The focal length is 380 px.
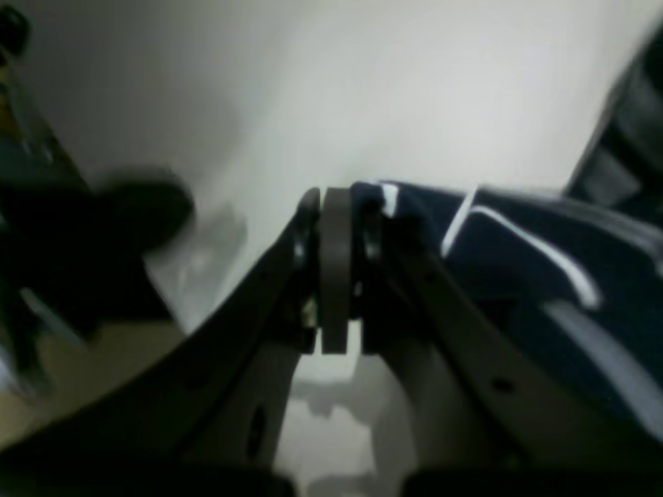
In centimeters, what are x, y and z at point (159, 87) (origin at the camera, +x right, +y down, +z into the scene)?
(-17.3, -16.3, 39.0)

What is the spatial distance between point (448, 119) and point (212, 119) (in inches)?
8.46

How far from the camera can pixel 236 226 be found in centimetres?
31.3

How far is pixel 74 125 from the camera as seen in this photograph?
1.599 feet

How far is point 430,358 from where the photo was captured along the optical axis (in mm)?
67

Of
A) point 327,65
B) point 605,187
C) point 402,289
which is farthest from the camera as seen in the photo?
point 327,65

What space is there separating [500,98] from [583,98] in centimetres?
4.0

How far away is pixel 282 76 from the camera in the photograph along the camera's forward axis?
0.976ft

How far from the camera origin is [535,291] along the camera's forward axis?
17.5 centimetres

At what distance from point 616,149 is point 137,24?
47.1 cm

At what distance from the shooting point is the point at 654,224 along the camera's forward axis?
0.162 m

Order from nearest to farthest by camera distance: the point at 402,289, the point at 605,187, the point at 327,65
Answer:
the point at 402,289
the point at 605,187
the point at 327,65

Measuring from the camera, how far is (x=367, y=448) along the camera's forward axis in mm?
233

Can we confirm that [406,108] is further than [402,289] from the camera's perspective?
Yes

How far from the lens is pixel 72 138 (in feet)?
1.605

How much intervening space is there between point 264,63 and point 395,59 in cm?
11.9

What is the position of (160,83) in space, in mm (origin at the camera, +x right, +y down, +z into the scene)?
(-172, -167, 389)

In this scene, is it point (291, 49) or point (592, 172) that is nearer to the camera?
point (592, 172)

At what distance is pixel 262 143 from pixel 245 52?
8.6 cm

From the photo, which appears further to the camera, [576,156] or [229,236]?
[229,236]

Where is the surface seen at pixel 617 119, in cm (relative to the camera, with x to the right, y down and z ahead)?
(13.6, -6.1, 17.3)

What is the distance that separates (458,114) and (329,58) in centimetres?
11.0

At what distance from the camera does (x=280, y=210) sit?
28.8cm
